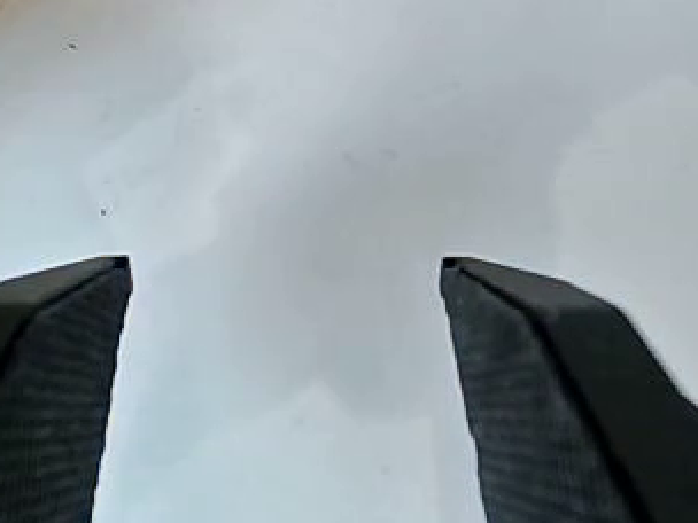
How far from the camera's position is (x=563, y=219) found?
0.470 feet

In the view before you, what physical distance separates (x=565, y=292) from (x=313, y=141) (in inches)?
3.18

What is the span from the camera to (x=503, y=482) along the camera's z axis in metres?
0.08

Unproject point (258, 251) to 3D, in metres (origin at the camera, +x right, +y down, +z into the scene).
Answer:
(-0.018, -0.002, 0.136)

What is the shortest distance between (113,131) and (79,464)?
0.280ft

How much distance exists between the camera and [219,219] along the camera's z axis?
5.47 inches

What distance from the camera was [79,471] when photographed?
0.08m

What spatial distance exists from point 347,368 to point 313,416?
0.01 metres

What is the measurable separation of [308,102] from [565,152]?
0.183ft

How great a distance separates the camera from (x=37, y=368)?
0.07m

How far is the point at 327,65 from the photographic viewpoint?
158mm

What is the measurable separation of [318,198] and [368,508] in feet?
0.20

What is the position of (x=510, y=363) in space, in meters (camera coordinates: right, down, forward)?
(0.017, 0.011, 0.079)

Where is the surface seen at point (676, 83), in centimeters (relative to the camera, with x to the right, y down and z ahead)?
(7.1, -3.9, 16.0)

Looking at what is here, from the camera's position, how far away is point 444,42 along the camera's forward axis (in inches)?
6.40

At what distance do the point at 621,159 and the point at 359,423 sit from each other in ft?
0.26

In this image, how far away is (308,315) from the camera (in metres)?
0.13

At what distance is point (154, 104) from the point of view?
150mm
